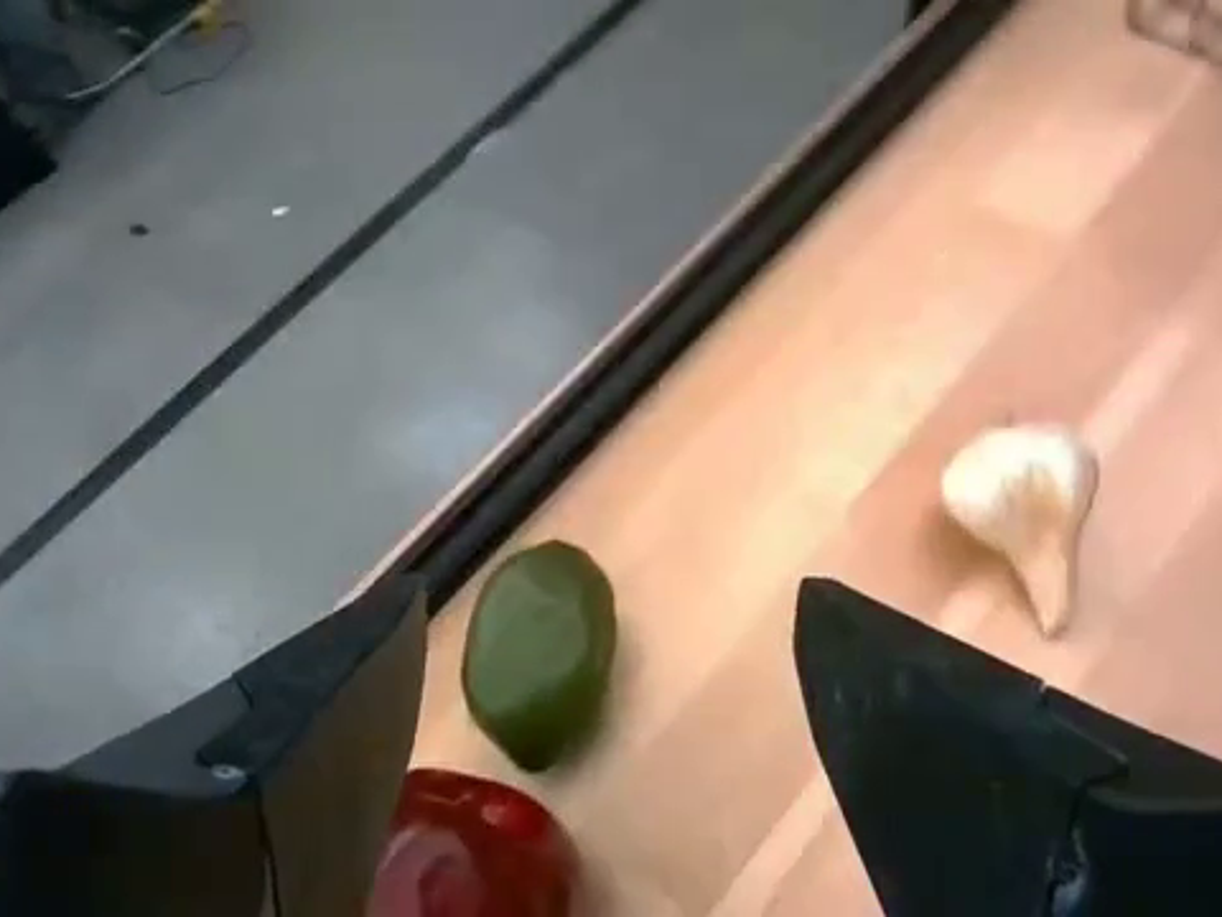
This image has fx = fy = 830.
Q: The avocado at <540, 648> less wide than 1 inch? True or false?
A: false
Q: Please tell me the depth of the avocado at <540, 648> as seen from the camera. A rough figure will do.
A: It's roughly 27 centimetres from the lens.
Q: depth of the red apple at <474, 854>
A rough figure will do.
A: Depth: 22 centimetres.
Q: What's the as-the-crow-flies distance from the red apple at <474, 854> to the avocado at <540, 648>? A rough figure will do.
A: Estimated: 7 centimetres.
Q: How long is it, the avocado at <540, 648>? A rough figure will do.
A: 8 centimetres, roughly.
